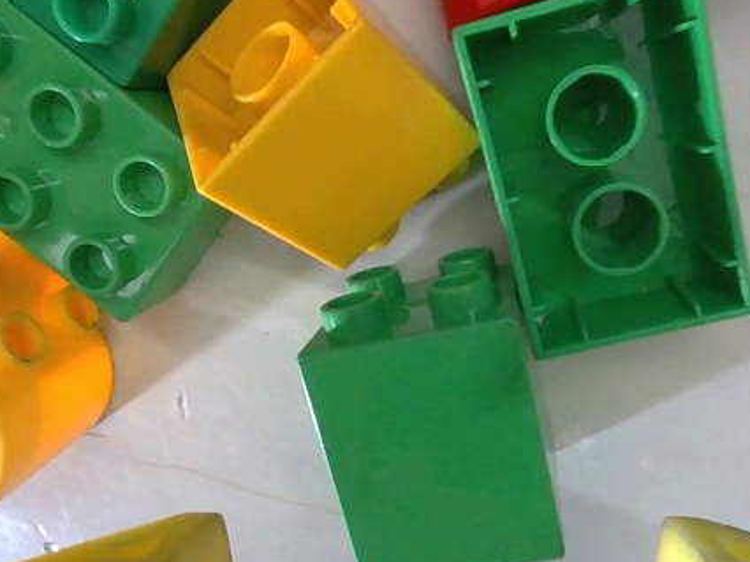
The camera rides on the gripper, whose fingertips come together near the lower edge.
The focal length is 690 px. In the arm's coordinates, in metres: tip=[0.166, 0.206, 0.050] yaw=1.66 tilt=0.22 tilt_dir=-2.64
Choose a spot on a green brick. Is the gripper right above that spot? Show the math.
Green brick: pixel (430, 443)
Spot straight below the gripper: (449, 516)
Gap right in the image ≈ -0.003 m
Gap up in the image ≈ 0.011 m
Image right, in the arm's axes = (cos(yaw), sin(yaw)) = (cos(1.66), sin(1.66)) = (-0.089, 0.996)
Image up, in the arm's axes = (-sin(yaw), cos(yaw)) = (-0.996, -0.089)
Move = gap right · image right + gap up · image up = -0.003 · (-0.089, 0.996) + 0.011 · (-0.996, -0.089) = (-0.011, -0.004) m
Target = tip + move = (0.166, 0.206) + (-0.011, -0.004) = (0.155, 0.202) m
Length of the move = √((-0.011)² + (-0.004)²) = 0.012 m
Lined up (within 0.02 m)? 0.012 < 0.02, so yes
